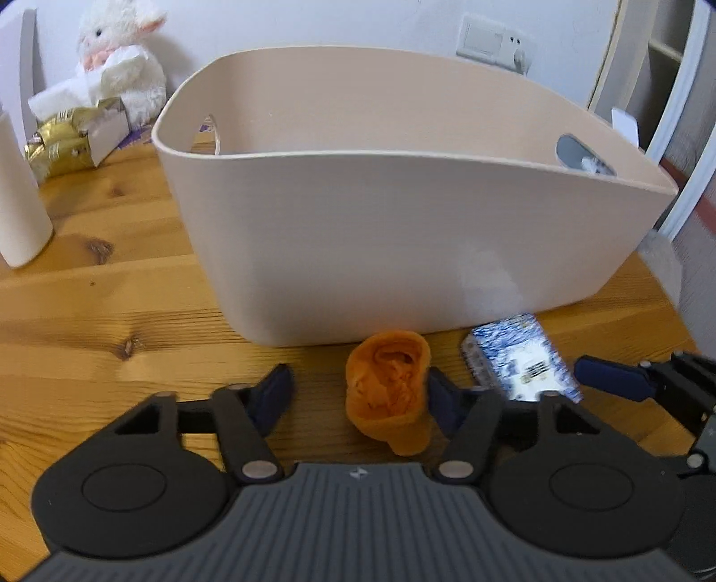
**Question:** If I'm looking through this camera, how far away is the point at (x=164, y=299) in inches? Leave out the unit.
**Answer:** 7.4

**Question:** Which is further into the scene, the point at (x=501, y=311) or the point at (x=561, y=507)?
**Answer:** point at (x=501, y=311)

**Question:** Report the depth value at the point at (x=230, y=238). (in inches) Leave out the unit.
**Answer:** 3.9

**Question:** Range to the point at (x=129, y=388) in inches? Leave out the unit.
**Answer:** 5.8

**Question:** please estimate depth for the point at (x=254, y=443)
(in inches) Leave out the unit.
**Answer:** 2.7

